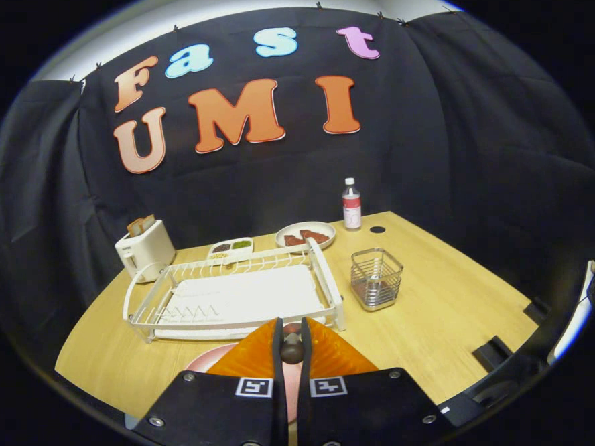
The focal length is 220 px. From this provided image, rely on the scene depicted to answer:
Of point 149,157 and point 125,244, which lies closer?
point 125,244

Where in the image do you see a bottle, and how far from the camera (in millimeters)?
[351, 205], 667 millimeters

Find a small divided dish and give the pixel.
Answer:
(230, 248)

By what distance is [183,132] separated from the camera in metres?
0.674

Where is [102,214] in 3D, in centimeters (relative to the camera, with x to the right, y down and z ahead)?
(-90.5, -5.6, 72.1)

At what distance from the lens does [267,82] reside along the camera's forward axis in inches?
25.26

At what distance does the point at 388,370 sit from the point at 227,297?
1.394 ft

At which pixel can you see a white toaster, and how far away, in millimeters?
[145,249], 495 millimeters

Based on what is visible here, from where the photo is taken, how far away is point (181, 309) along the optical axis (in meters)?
0.391

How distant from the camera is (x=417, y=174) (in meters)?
0.806

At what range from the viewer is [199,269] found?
562 millimetres

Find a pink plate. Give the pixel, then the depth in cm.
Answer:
(204, 361), 24.5 cm

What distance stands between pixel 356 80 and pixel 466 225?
0.823 metres

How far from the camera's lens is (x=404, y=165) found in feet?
2.661

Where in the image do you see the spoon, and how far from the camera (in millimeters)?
[291, 349], 97 millimeters

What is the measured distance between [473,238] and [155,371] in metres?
1.140

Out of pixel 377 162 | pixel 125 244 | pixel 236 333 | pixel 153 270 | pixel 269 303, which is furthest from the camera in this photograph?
pixel 377 162

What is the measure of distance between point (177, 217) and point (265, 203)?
0.367 meters

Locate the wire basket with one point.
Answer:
(376, 279)

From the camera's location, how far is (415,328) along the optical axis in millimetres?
285

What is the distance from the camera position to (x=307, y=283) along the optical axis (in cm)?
45.3

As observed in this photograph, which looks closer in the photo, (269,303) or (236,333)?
(236,333)

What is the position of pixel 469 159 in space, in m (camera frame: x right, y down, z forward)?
(0.689, -0.300, 0.639)
